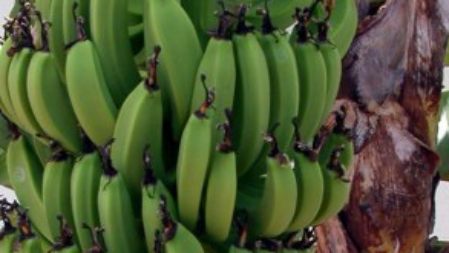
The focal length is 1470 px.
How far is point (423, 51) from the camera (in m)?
2.07
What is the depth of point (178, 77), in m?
1.68
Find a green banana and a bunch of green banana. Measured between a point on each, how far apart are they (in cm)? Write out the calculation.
Green banana: at (249, 95), depth: about 169.2 cm
Bunch of green banana: at (176, 138), depth: about 172.1 cm
Offset across the image: about 9.5 cm
Depth offset = 172.1 - 169.2 = 2.9 cm
Total distance = sqrt(offset across the image^2 + depth offset^2) = sqrt(9.5^2 + 2.9^2) = 9.9 cm
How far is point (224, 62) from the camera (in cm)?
165.2
